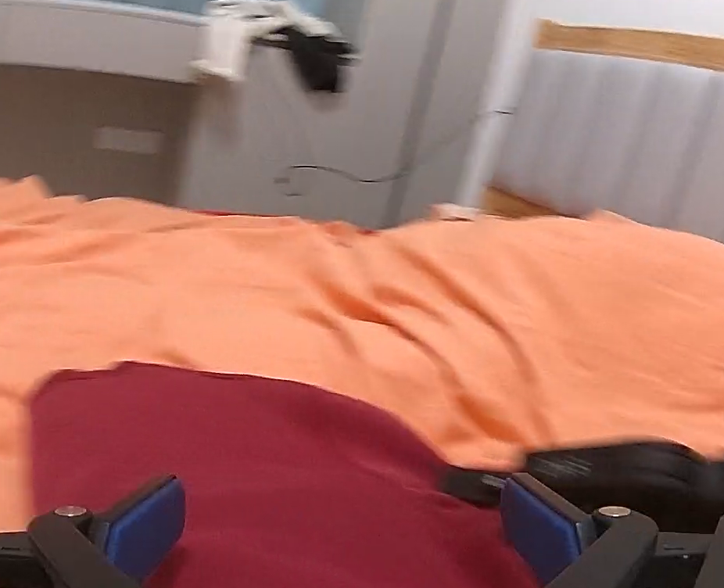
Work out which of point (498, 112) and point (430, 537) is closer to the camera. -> Point (430, 537).
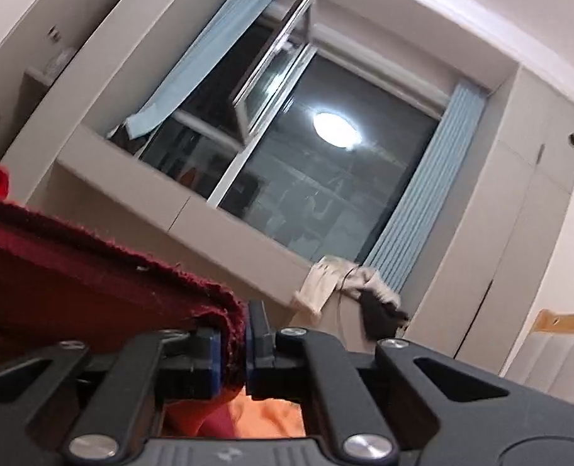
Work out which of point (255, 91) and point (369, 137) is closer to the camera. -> Point (255, 91).
